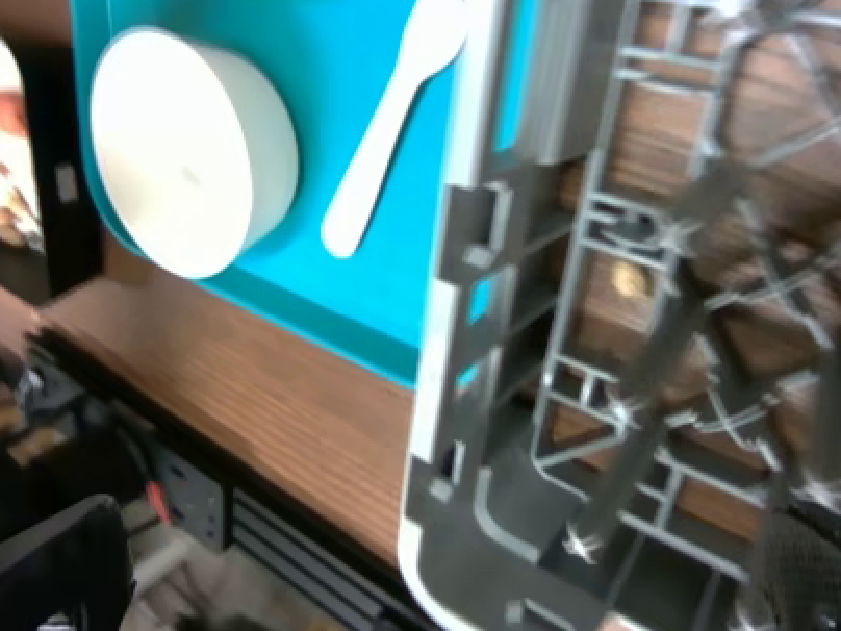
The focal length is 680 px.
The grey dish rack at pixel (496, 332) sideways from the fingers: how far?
Probably 0.6 in to the right.
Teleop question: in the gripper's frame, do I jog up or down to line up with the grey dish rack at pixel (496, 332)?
Move down.
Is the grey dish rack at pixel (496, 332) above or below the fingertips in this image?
The grey dish rack at pixel (496, 332) appears above the fingertips in the image.
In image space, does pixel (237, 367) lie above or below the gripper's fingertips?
Pixel (237, 367) appears above the gripper's fingertips in the picture.
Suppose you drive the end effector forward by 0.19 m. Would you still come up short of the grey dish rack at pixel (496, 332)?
No.
